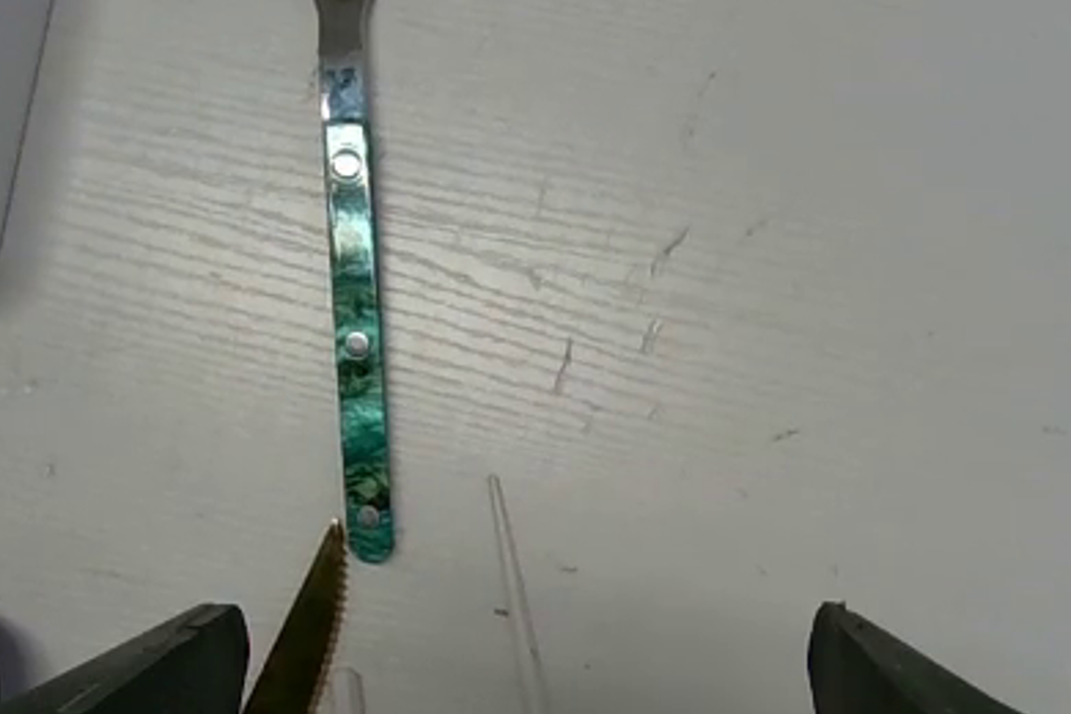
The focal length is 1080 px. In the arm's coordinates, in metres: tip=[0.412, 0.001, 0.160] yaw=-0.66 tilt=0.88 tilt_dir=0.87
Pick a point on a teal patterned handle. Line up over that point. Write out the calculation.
Teal patterned handle: at (341, 75)
Spot straight below the gripper: (522, 569)
Error right in the image ≈ -0.049 m
Error up in the image ≈ 0.132 m
Image right, in the arm's axes = (cos(yaw), sin(yaw)) = (cos(-0.66), sin(-0.66)) = (0.790, -0.613)
Image up, in the arm's axes = (-sin(yaw), cos(yaw)) = (0.613, 0.790)
Move = error right * image right + error up * image up = -0.049 * (0.790, -0.613) + 0.132 * (0.613, 0.790) = (0.042, 0.134) m
New position = tip + move = (0.412, 0.001) + (0.042, 0.134) = (0.454, 0.135) m
Length of the move = sqrt(0.042^2 + 0.134^2) = 0.140 m
Lined up to begin with (within 0.02 m)? 0.140 >= 0.02, so no
